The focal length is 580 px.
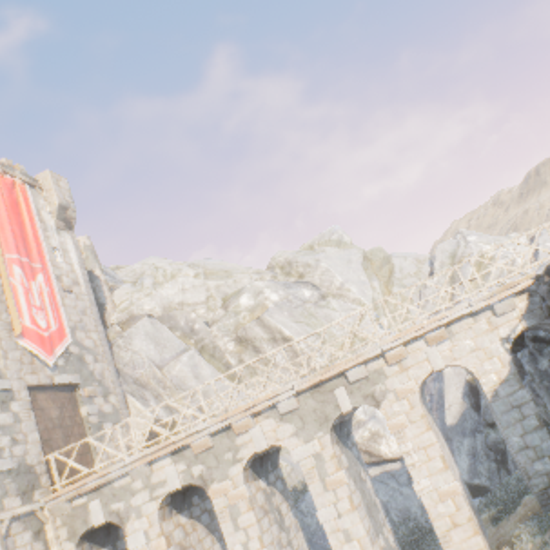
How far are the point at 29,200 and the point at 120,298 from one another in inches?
411

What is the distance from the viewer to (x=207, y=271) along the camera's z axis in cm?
4361

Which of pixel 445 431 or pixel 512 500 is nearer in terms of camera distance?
pixel 512 500

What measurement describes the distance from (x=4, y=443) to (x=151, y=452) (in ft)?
15.5

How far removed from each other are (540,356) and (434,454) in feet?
18.9

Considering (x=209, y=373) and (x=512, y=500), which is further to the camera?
(x=209, y=373)

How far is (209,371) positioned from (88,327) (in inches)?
330

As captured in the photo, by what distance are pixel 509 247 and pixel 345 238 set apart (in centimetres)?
1249

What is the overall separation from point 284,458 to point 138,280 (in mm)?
14735

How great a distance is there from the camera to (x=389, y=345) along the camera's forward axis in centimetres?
1782

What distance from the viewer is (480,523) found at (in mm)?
18537

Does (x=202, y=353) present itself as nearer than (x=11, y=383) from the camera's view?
No

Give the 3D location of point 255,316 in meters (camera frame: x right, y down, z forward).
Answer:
(-1.08, 2.48, 38.02)

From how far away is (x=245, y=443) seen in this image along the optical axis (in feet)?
62.2

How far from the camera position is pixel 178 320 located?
3720 centimetres

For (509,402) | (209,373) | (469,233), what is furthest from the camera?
(469,233)

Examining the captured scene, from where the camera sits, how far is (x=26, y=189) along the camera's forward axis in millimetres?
27399

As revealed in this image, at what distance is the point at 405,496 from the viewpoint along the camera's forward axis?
28839mm

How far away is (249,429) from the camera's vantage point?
62.1 ft

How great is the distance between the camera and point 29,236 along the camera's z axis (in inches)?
1024

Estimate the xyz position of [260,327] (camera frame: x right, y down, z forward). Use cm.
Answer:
(-70, 307, 3672)

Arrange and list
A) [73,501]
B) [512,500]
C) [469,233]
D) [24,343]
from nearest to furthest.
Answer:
1. [512,500]
2. [73,501]
3. [24,343]
4. [469,233]

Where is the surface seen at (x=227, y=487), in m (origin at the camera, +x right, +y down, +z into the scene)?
(-1.33, 6.45, 18.87)
